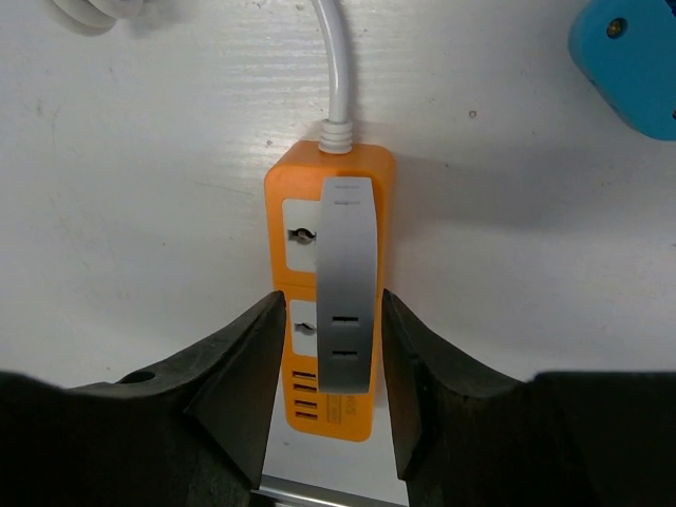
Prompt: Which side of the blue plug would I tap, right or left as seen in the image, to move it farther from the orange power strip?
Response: Left

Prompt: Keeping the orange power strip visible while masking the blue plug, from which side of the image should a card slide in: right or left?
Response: Right

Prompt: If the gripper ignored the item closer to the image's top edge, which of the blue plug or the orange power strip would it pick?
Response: The orange power strip

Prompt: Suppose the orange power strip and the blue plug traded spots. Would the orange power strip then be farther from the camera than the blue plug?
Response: No

